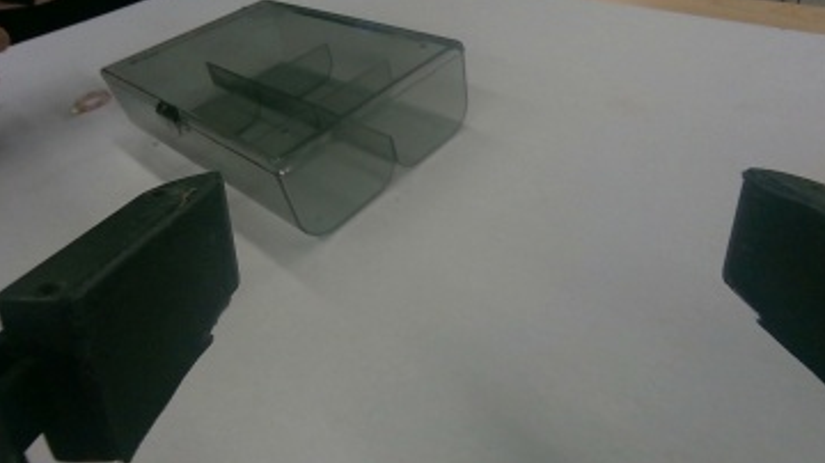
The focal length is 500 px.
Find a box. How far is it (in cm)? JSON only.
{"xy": [303, 72], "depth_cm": 34.8}
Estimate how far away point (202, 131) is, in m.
0.23
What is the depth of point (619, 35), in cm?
35.5
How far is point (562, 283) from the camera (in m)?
0.20
